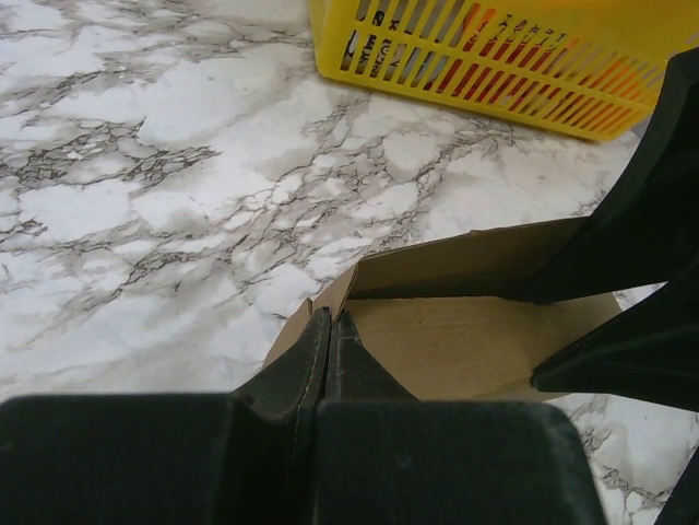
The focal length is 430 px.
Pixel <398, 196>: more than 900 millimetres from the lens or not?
nope
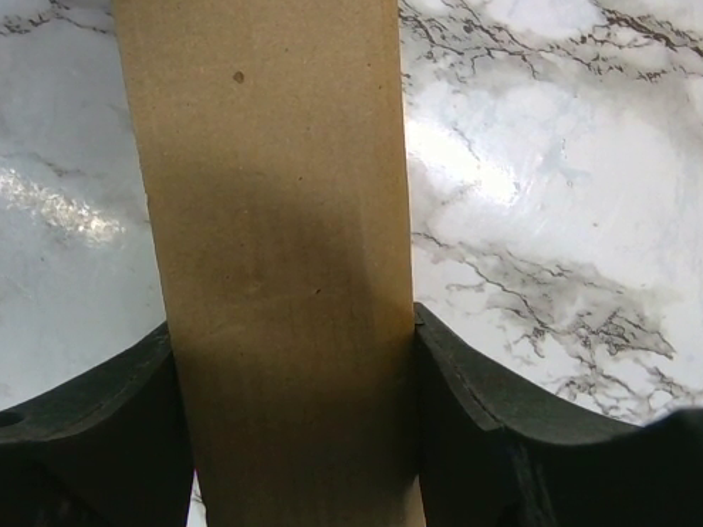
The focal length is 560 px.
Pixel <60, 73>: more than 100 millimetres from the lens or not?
yep
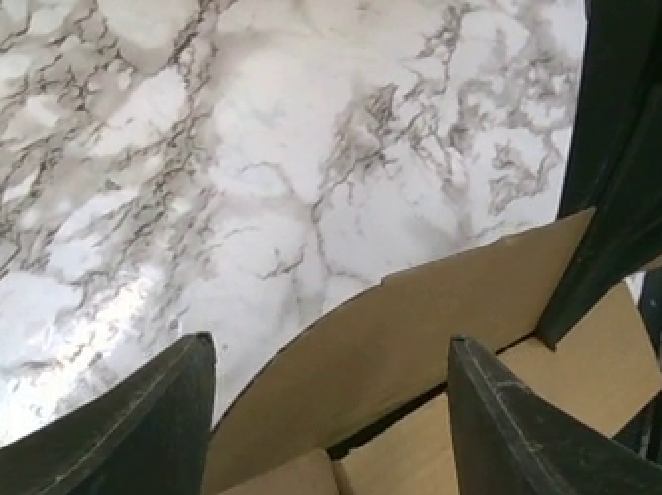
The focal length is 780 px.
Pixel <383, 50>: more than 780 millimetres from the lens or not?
nope
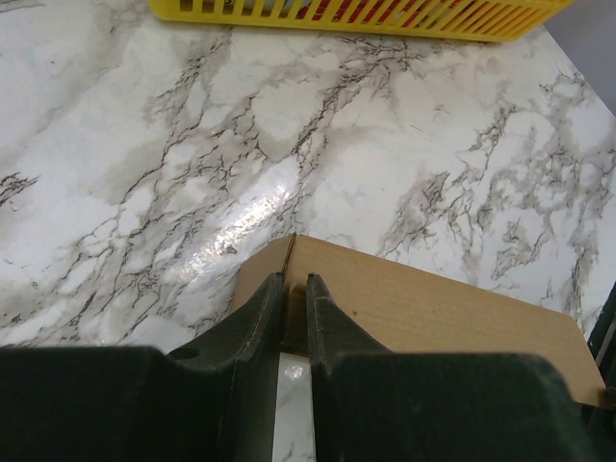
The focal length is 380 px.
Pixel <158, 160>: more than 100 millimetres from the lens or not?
yep
